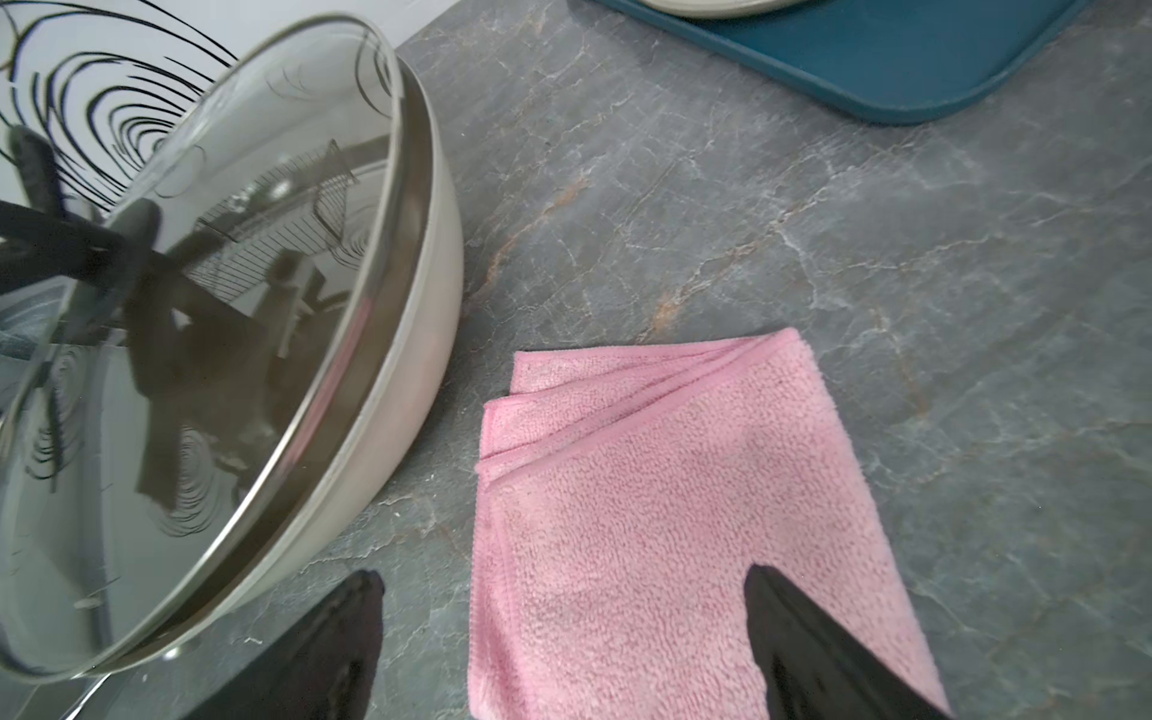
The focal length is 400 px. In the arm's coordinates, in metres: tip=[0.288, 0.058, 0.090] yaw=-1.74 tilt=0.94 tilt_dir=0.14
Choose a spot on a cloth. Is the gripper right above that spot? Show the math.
Cloth: pixel (654, 500)
Going straight down, the gripper lands at: (638, 575)
Offset right in the picture ≈ 0.008 m
Offset up in the picture ≈ 0.026 m
Picture right, in the arm's axes = (cos(yaw), sin(yaw)) = (cos(-1.74), sin(-1.74)) = (-0.168, -0.986)
Picture up, in the arm's axes = (-sin(yaw), cos(yaw)) = (0.986, -0.168)
Move = offset right × picture right + offset up × picture up = 0.008 × (-0.168, -0.986) + 0.026 × (0.986, -0.168) = (0.024, -0.012) m
New position = tip + move = (0.288, 0.058) + (0.024, -0.012) = (0.312, 0.046) m
Distance to move = √(0.024² + (-0.012)²) = 0.027 m
Lined up (within 0.02 m)? 0.027 ≥ 0.02, so no
